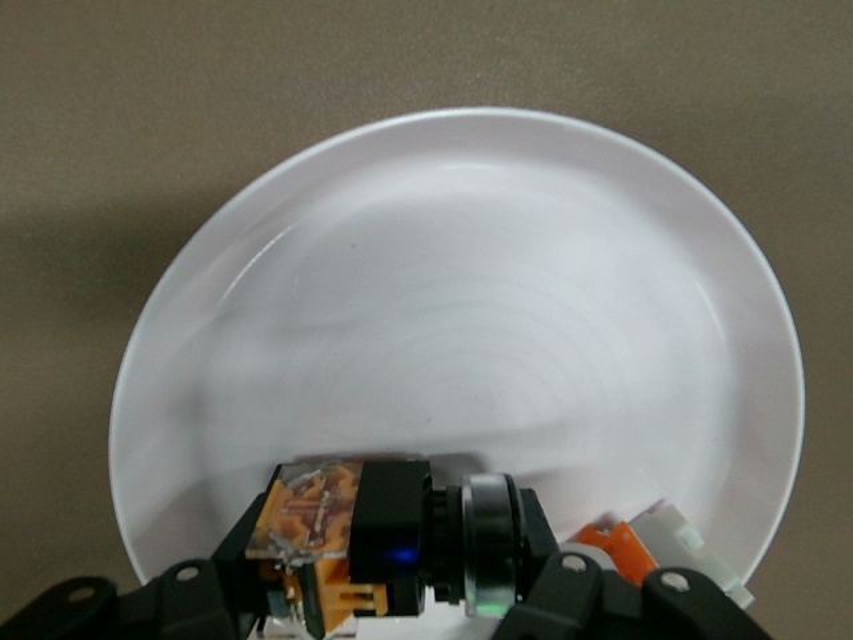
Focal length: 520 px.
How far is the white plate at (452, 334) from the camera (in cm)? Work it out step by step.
Actual size ≈ 16.6 cm
Edge pixels: (130, 345), (796, 339)
Apparent size = √((796 − 130)² + (345 − 339)²) = 666 px
Distance from the camera = focal length × actual size ÷ apparent size = 520 × 16.6 ÷ 666 = 13.0 cm
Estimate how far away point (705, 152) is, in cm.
14.1
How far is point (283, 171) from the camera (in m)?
0.11
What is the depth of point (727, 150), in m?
0.14
